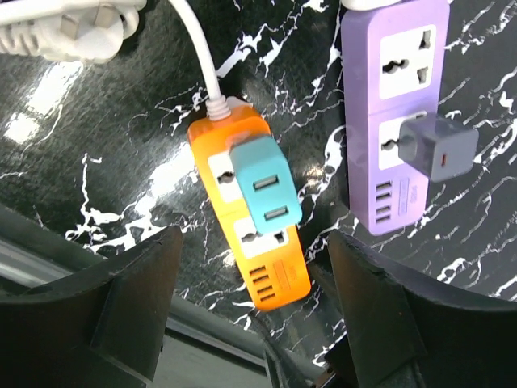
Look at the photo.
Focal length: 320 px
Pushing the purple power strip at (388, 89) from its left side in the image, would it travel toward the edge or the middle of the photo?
The edge

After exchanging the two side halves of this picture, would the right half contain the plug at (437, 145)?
No

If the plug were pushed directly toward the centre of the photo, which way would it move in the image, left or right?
Left

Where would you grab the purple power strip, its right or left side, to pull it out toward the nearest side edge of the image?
Right

